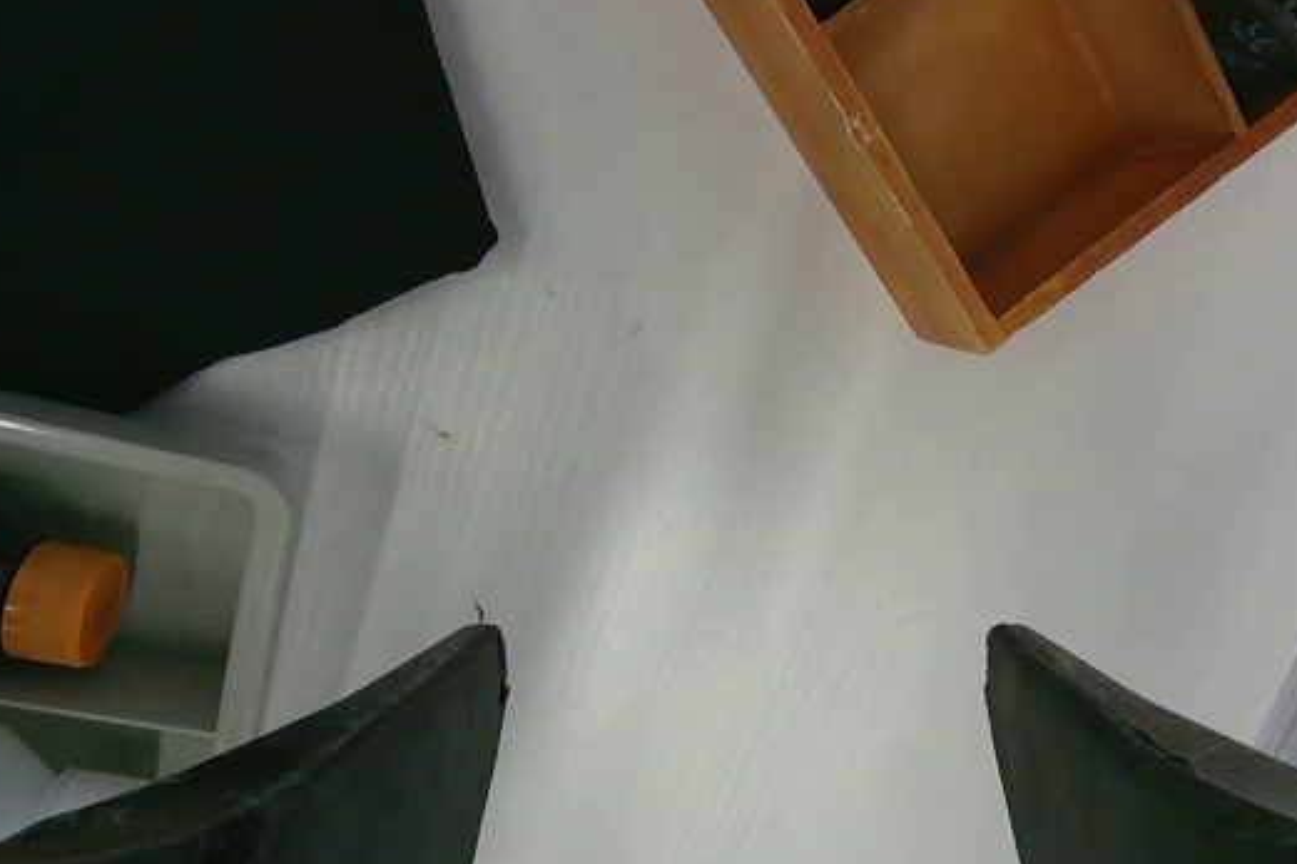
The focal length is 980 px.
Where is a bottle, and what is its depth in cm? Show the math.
Pixel: (41, 598)
Edge pixels: (28, 658), (45, 542)
Apparent span = √((45 - 28)² + (658 - 542)²) = 117 px
Real span ≈ 2.7 cm
Distance from the camera = focal length · real span / apparent span = 980 · 2.7 / 117 = 22.6 cm
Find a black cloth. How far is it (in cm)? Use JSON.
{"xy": [217, 163], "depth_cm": 21.9}
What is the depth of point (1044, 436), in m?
0.317
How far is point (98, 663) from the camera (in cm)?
25.2
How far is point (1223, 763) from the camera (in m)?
0.091
